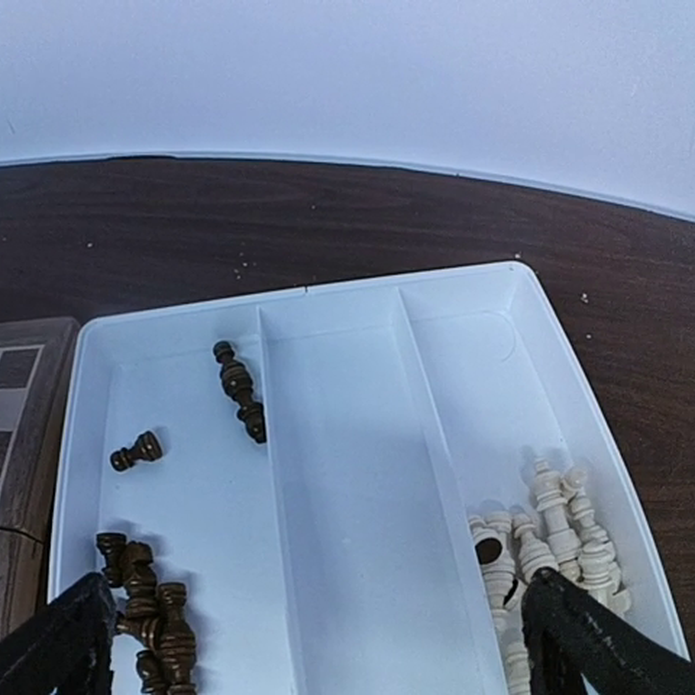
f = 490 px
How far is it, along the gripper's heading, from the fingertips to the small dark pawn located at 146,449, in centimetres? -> 14
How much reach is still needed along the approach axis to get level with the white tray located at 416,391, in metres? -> 0.17
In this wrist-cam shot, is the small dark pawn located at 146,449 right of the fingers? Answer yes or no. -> No
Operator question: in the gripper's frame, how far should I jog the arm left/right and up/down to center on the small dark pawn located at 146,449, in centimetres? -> left 9, down 6
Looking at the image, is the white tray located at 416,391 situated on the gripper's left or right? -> right
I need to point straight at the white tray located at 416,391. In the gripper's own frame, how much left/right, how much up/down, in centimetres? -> right 5, down 4
